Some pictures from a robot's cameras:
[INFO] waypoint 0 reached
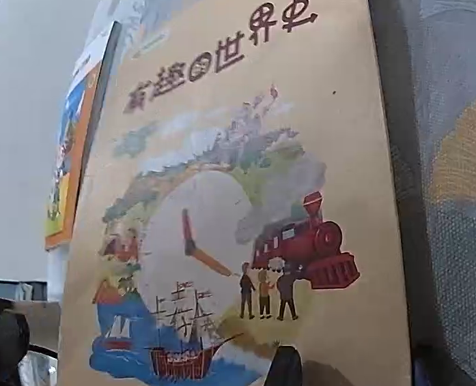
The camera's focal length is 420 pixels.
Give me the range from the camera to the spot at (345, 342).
117 mm
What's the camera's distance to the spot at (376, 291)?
115 mm
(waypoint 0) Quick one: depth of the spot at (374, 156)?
129 mm
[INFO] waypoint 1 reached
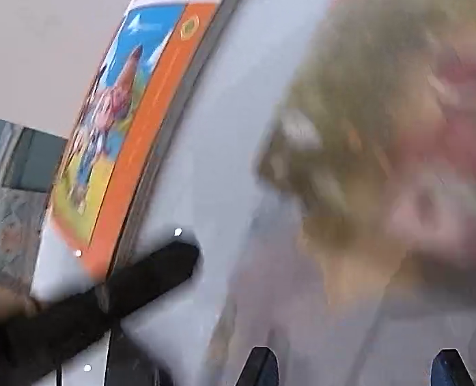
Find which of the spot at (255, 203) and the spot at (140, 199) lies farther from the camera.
The spot at (140, 199)
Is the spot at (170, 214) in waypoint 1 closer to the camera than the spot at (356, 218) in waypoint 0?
Nope
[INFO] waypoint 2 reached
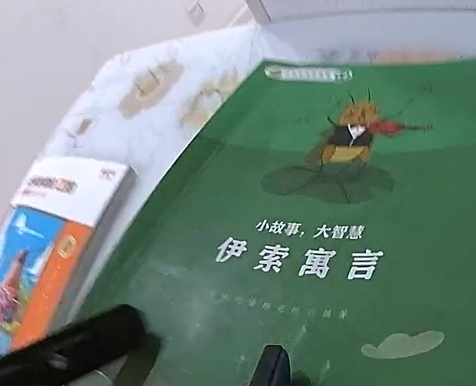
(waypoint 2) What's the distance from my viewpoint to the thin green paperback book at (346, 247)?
160 mm
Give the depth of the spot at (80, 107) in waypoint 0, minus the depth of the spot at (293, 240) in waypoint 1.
328 mm
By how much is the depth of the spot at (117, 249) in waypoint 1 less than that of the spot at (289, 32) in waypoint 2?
63 mm
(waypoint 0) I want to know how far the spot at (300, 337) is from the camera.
129 mm
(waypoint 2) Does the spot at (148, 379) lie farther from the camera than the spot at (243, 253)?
Nope
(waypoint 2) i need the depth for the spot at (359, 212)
171 mm
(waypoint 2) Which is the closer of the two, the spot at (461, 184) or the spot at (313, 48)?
The spot at (461, 184)
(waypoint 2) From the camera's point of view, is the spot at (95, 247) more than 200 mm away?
Yep
